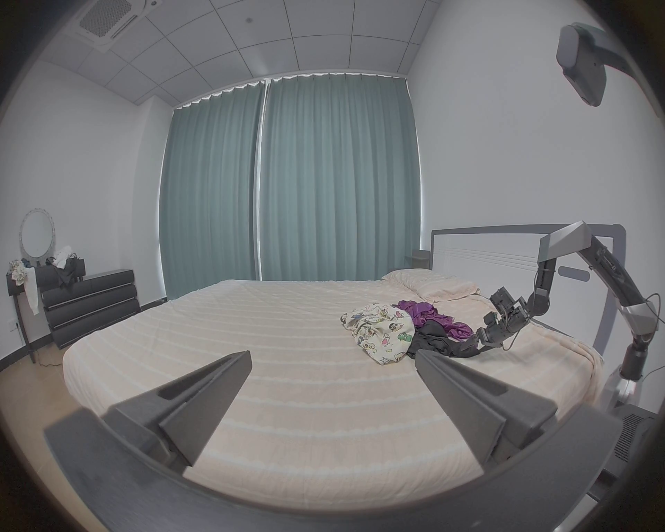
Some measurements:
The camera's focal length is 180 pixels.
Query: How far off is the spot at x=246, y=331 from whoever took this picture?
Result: 67.7 cm
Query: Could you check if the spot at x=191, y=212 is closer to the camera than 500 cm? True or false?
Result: True
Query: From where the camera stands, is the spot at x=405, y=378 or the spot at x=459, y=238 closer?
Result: The spot at x=405, y=378
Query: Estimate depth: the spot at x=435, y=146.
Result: 135.4 cm
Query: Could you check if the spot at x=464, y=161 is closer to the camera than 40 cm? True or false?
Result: False
